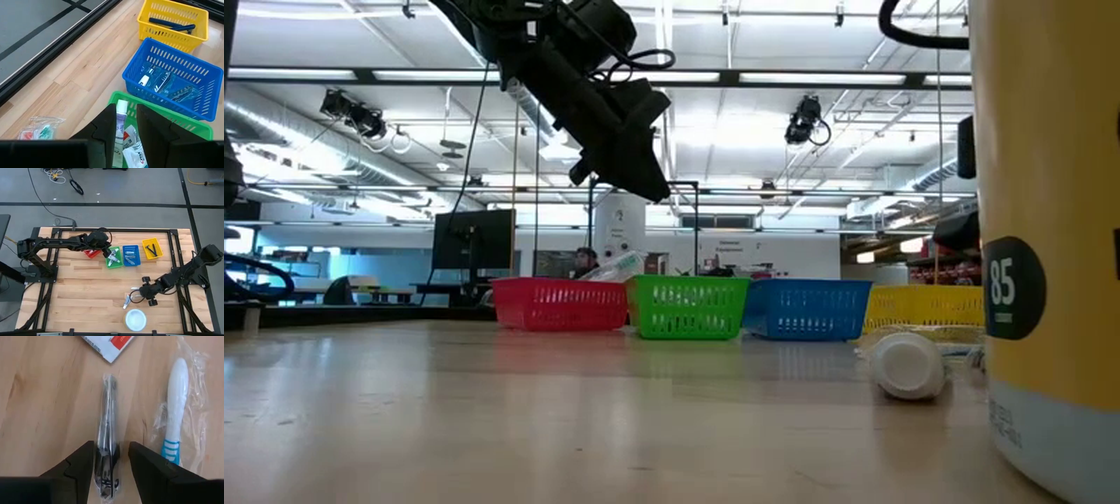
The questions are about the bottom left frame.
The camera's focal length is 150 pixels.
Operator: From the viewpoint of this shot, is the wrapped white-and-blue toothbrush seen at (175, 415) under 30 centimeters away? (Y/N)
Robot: Y
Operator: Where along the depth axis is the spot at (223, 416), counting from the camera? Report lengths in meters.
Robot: 0.118 meters
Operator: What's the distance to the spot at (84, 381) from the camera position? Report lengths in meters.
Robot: 0.114 meters
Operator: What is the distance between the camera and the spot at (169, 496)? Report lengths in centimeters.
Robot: 6.8 centimeters
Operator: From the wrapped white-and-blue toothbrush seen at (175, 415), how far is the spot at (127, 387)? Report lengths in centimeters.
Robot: 4.0 centimeters
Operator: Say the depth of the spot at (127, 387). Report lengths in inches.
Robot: 4.5 inches
